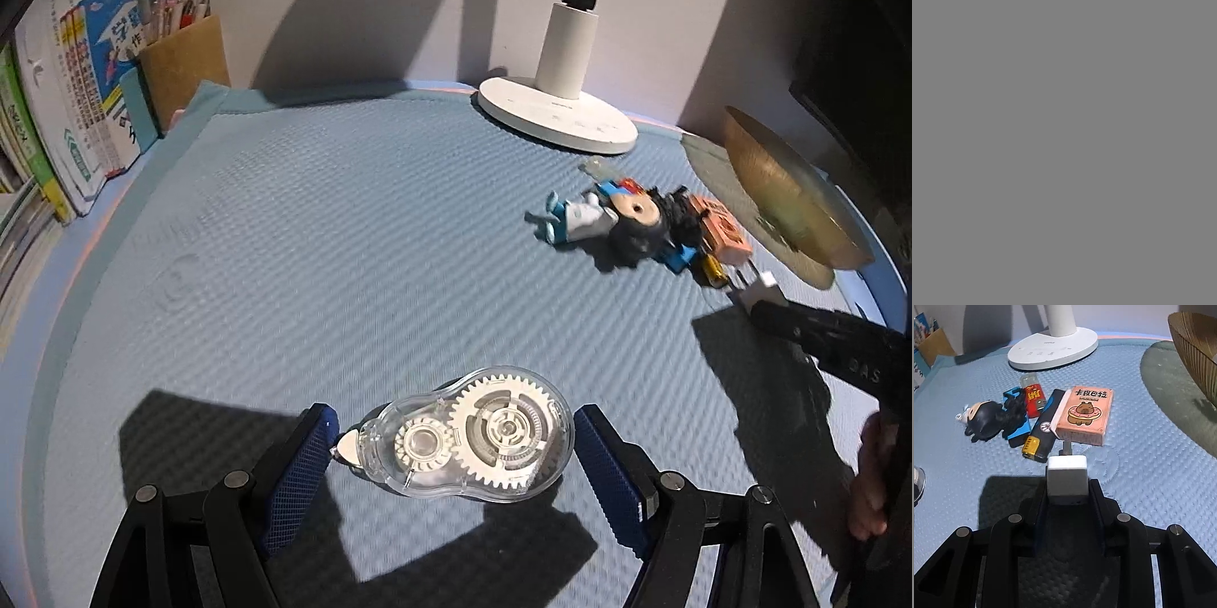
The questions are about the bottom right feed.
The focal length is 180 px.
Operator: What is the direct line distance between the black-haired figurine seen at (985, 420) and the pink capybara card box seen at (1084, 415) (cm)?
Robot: Approx. 9.2 cm.
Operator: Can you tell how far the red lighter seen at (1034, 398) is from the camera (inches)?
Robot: Approx. 7.2 in.
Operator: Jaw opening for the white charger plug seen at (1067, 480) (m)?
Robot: Approx. 0.026 m.
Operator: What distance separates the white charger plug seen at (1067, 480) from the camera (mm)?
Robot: Approx. 108 mm.
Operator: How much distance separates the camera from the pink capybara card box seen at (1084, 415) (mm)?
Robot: Approx. 143 mm.
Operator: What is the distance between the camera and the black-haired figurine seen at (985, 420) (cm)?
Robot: Approx. 15.1 cm.
